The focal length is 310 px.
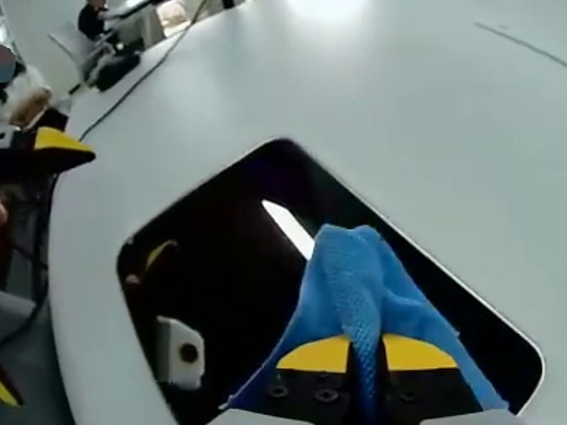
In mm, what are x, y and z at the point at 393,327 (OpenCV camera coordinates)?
(41, 46, 109)

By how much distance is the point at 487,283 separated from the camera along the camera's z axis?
0.13 m

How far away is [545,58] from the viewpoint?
0.723 feet

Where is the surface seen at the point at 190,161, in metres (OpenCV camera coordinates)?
(-0.079, -0.041, 0.246)

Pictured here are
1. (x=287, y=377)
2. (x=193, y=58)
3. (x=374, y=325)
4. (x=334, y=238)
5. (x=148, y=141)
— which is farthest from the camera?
(x=193, y=58)

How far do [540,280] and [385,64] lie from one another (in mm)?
238

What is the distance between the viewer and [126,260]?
199 mm

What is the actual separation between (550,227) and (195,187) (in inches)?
9.43

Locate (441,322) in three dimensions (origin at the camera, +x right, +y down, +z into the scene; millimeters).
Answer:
(63, 47, 109)

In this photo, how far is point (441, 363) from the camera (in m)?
0.08

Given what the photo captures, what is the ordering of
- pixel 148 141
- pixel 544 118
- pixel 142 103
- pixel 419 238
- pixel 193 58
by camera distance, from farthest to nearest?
1. pixel 193 58
2. pixel 142 103
3. pixel 148 141
4. pixel 544 118
5. pixel 419 238

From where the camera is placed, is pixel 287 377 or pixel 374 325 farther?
pixel 374 325

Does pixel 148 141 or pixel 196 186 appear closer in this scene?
pixel 196 186

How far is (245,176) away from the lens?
21.2 cm

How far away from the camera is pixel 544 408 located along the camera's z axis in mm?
80

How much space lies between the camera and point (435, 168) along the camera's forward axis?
6.91 inches

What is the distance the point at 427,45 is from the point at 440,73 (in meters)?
0.07

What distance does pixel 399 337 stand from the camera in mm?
98

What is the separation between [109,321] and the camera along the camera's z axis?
17.8 cm

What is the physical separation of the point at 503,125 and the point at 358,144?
11.6 centimetres

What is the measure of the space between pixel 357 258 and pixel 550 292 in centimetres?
10.8

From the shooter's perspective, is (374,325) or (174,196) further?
(174,196)

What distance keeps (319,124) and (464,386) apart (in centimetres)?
20.5
